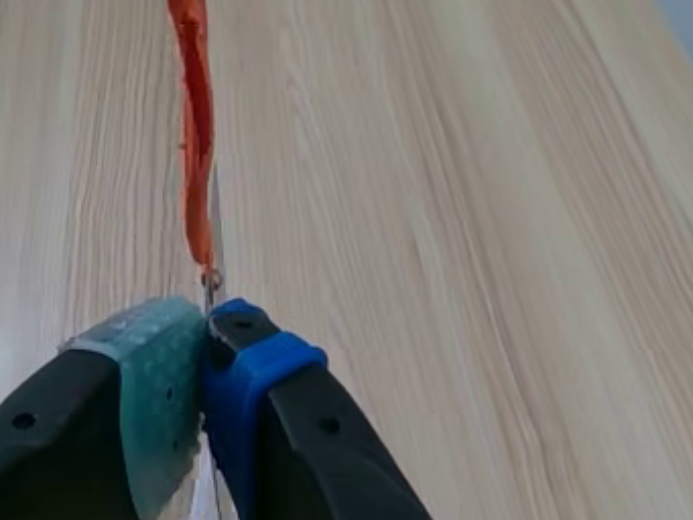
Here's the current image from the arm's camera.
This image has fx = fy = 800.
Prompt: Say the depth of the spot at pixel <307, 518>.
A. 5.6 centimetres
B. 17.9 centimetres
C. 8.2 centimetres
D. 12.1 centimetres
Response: C

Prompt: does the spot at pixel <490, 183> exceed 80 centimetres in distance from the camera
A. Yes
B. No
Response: B

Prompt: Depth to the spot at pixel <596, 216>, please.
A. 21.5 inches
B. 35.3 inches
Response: A

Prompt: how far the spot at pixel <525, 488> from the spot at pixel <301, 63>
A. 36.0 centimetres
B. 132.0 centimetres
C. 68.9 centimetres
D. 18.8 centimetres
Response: A

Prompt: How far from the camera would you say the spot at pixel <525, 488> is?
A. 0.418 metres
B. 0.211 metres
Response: A

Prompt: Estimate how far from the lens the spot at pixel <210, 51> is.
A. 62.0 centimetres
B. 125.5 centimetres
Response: A

